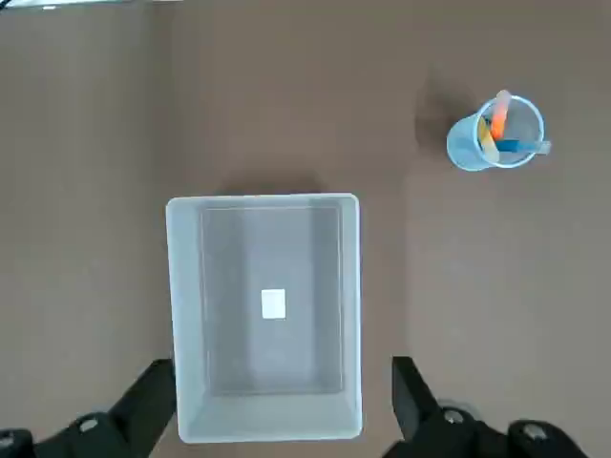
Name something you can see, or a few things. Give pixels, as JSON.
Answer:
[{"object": "translucent clear box", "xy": [188, 316]}]

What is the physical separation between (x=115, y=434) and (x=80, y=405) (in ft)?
2.00

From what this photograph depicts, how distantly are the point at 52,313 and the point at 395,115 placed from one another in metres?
0.60

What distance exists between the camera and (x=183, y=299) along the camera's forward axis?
0.50 meters

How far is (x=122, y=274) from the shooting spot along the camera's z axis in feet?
1.84

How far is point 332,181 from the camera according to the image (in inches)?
21.82

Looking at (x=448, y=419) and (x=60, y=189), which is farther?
(x=60, y=189)

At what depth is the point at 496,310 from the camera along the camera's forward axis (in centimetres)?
56.9

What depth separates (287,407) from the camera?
54.3cm

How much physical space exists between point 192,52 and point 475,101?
427 mm

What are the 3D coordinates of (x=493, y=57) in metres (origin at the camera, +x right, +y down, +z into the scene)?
(0.277, -0.258, 0.545)

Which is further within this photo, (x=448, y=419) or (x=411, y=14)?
(x=411, y=14)

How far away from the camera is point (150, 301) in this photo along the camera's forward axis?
56.5 centimetres

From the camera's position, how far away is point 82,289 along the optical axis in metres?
0.56

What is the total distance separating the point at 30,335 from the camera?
566 millimetres

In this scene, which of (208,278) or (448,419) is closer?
(448,419)

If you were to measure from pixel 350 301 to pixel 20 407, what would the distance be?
54.1 centimetres

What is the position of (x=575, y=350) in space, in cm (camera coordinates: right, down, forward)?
(42.0, 18.8, 57.4)
